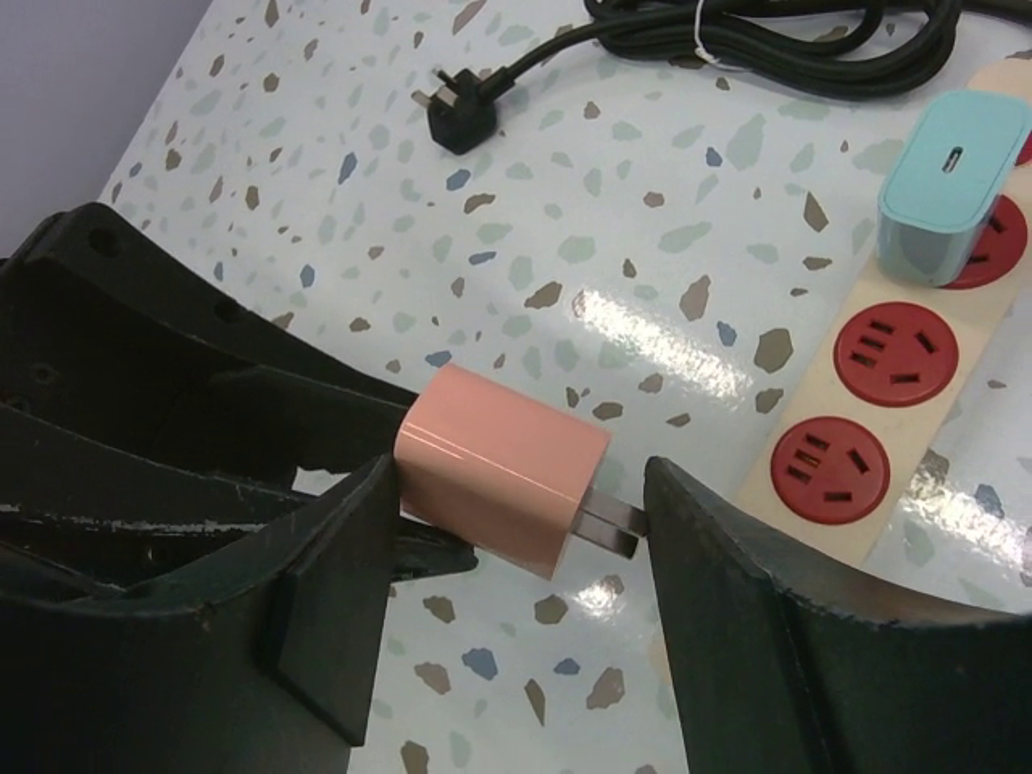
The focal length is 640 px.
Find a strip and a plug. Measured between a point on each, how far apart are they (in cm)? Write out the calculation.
Strip: at (852, 413), depth ≈ 21.5 cm
Plug: at (500, 468), depth ≈ 13.9 cm
Offset across the image ≈ 11.7 cm
Depth offset = 21.5 - 13.9 = 7.6 cm
Straight-line distance = sqrt(offset across the image^2 + depth offset^2) = sqrt(11.7^2 + 7.6^2) = 14.0 cm
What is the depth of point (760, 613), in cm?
7.2
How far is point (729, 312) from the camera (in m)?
0.271
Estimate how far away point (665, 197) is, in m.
0.296
